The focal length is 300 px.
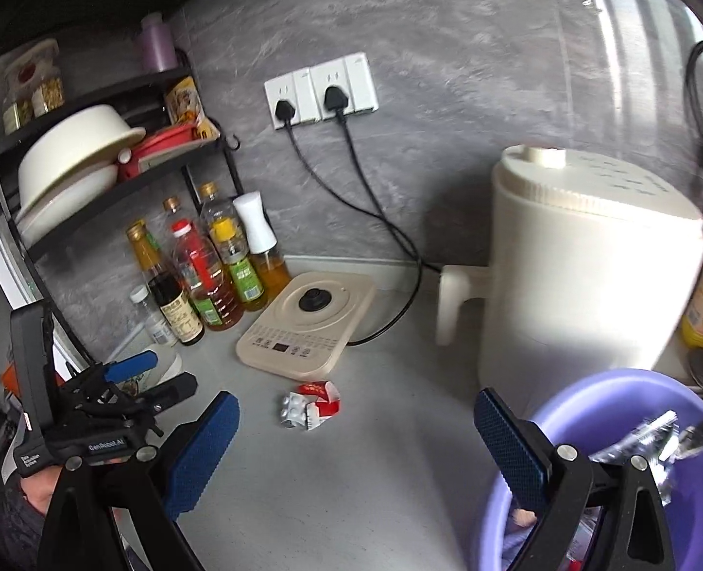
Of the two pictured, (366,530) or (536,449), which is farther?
(366,530)

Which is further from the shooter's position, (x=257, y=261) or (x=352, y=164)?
(x=257, y=261)

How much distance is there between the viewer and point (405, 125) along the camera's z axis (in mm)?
357

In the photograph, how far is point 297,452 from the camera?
30.1cm

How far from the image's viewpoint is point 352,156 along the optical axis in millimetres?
413

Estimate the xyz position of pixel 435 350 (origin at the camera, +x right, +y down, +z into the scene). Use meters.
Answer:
(0.114, 0.087, 0.387)

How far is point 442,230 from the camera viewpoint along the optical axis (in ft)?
1.41

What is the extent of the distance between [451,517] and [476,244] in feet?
1.19

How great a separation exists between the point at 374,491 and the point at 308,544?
0.294 feet

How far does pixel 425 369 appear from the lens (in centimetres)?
36.6

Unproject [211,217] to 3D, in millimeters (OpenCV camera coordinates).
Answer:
(-254, -127, 493)

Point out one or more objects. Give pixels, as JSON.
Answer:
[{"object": "purple basin", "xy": [612, 386]}, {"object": "silver foil wrapper", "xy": [647, 439]}]

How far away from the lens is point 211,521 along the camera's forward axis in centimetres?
23.0

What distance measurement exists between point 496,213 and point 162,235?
1.992 ft

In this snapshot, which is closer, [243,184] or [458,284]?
[458,284]

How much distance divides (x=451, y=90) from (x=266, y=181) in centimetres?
34.9

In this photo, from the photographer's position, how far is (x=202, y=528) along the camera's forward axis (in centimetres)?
22.1

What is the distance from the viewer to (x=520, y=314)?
0.679ft
